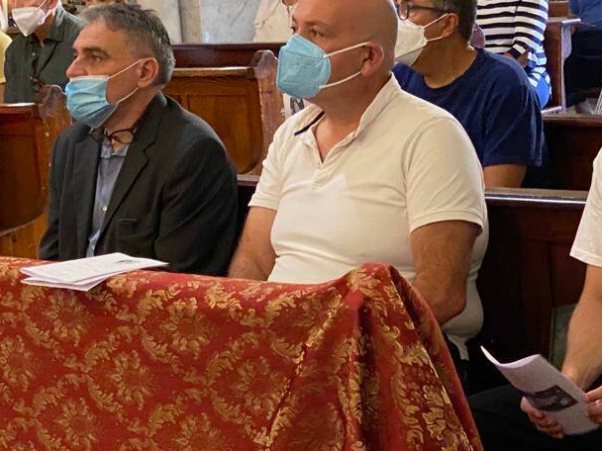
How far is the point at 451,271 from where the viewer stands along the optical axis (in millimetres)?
2910

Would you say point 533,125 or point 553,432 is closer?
point 553,432

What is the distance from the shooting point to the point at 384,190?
305 centimetres

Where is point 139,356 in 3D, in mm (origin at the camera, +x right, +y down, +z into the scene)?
(-263, 213, 2394)

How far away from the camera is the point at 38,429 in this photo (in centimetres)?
253

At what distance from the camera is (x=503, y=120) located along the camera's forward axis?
3756mm

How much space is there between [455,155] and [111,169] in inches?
39.1

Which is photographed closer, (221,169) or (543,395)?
(543,395)

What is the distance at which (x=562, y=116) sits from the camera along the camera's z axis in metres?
4.00

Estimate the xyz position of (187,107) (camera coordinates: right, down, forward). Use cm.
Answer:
(-45, -47, 579)

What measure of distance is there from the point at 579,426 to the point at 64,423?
2.93 ft

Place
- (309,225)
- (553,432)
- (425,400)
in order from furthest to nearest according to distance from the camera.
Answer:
(309,225), (553,432), (425,400)

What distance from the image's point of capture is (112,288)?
241 cm

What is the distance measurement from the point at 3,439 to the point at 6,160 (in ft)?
8.55

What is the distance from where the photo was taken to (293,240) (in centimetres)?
319

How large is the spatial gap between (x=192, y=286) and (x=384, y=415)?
377mm

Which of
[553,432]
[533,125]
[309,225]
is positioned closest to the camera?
[553,432]

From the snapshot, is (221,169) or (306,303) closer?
(306,303)

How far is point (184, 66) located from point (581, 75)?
2.14m

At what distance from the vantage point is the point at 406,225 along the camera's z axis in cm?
304

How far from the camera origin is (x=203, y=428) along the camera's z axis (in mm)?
2348

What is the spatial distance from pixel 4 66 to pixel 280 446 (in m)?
4.01

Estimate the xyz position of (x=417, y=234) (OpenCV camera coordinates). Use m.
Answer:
(0.23, 0.02, 2.95)
